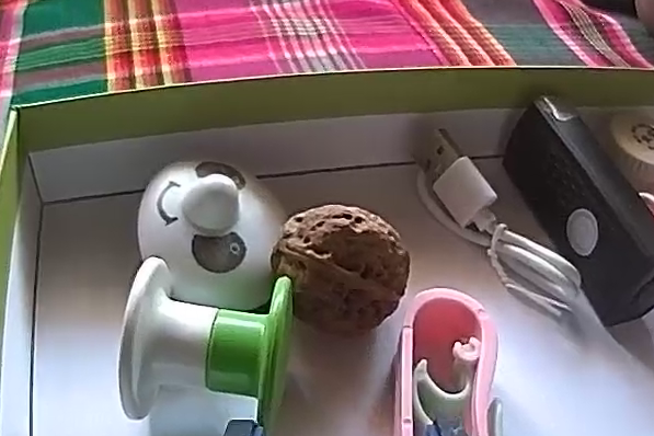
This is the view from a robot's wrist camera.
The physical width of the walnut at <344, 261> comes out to 3 centimeters.
